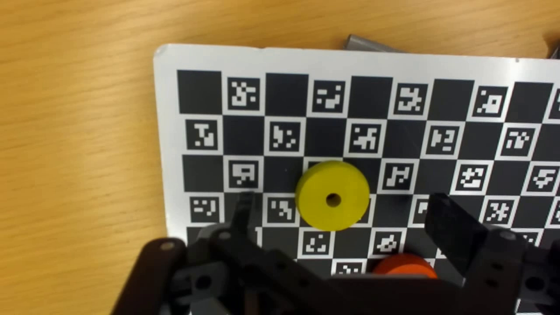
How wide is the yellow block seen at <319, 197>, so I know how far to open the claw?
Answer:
3.7 centimeters
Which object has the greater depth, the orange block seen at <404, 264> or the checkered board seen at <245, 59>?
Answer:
the orange block
